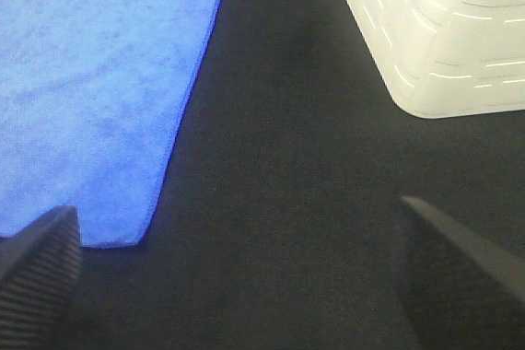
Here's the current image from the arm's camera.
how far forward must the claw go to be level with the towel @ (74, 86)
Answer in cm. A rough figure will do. 35 centimetres
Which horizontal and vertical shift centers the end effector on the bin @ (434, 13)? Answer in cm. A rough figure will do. right: 16 centimetres; up: 2 centimetres
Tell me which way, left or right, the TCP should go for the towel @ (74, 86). left
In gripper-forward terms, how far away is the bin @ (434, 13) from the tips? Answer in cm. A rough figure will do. 25 centimetres
